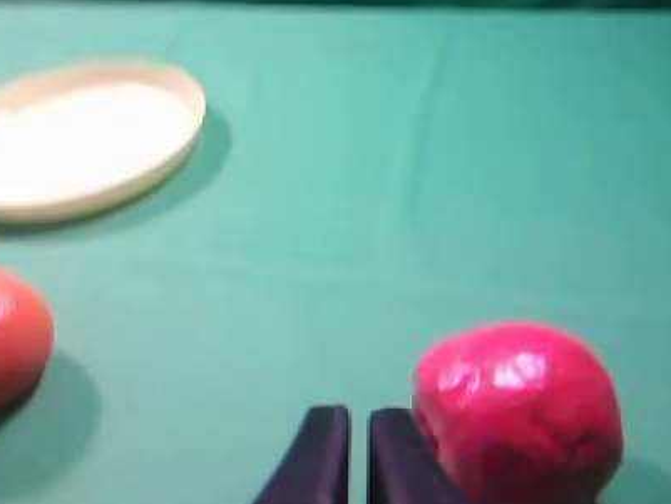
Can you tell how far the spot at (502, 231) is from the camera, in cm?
About 43.7 centimetres from the camera.
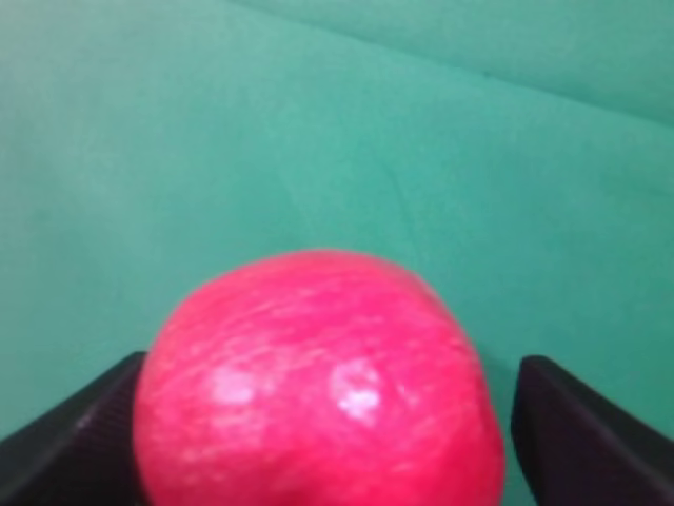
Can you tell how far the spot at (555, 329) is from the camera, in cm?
About 19.2 centimetres from the camera.
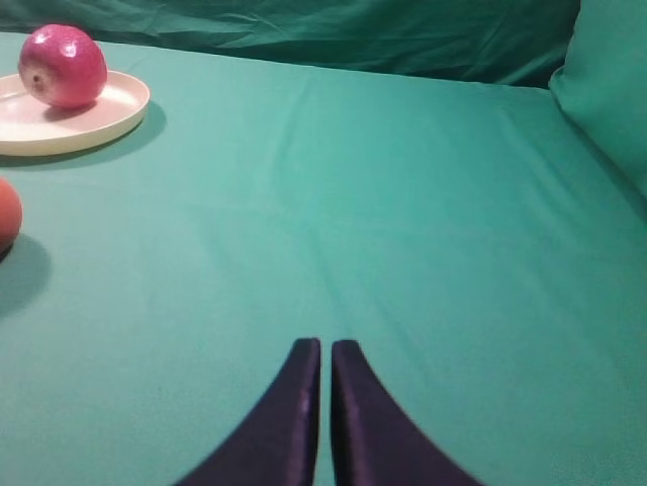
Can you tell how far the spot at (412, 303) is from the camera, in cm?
About 32.8 centimetres from the camera.
